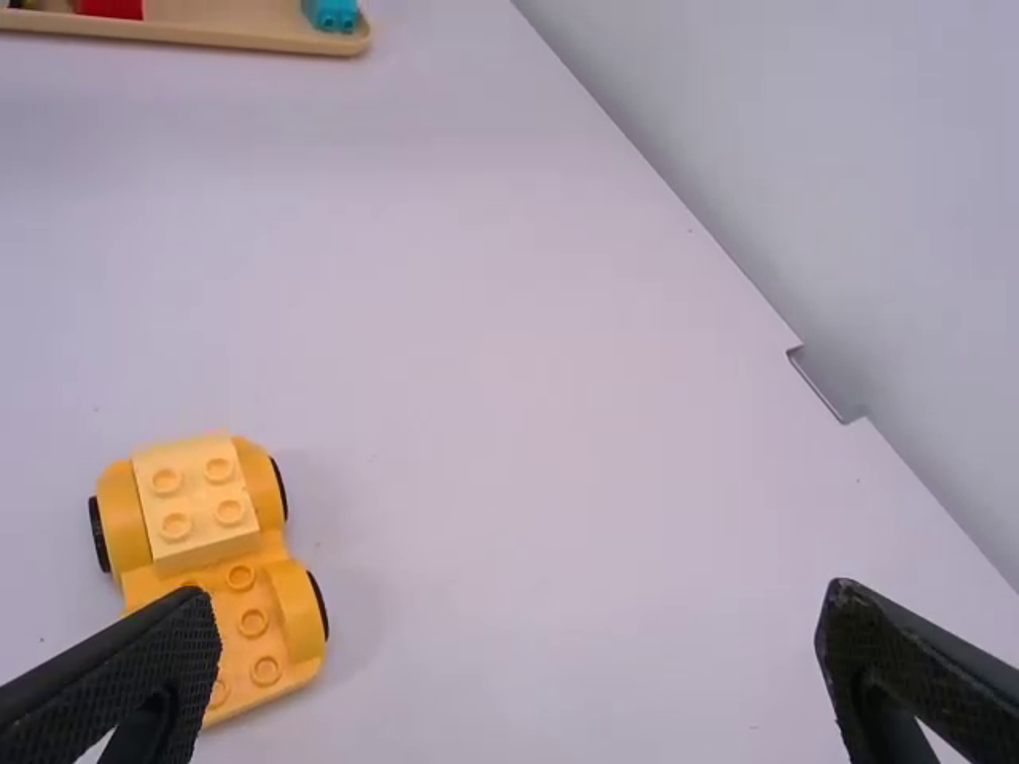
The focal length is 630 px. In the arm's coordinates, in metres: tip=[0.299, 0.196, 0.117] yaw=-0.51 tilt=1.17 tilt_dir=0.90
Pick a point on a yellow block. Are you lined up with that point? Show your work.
Yellow block: pixel (199, 506)
Going straight down, the gripper lands: below the image
Error right in the image ~ -0.065 m
Error up in the image ~ 0.065 m
Image right, in the arm's axes = (cos(yaw), sin(yaw)) = (cos(-0.51), sin(-0.51)) = (0.873, -0.488)
Image up, in the arm's axes = (-sin(yaw), cos(yaw)) = (0.488, 0.873)
Move = error right * image right + error up * image up = -0.065 * (0.873, -0.488) + 0.065 * (0.488, 0.873) = (-0.025, 0.088) m
Target = tip + move = (0.299, 0.196) + (-0.025, 0.088) = (0.274, 0.284) m
Distance to move = sqrt((-0.025)**2 + 0.088**2) = 0.091 m
Lined up (within 0.02 m)? 0.091 >= 0.02, so no
